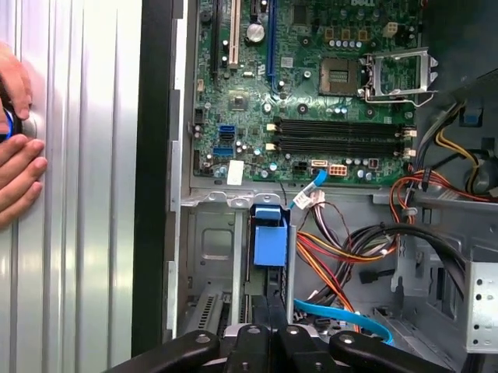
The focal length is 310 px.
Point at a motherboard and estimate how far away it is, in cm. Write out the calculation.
Position in the image: (296, 100)
Opposite edges: (194, 92), (417, 92)
Size in pixels = 417 - 194 = 223 px
Actual size ≈ 23.8 cm
Depth = focal length * actual size / size in pixels = 310 * 23.8 / 223 = 33.1 cm
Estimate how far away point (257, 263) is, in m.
0.205
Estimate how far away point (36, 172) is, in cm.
35.5
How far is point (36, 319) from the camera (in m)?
0.367
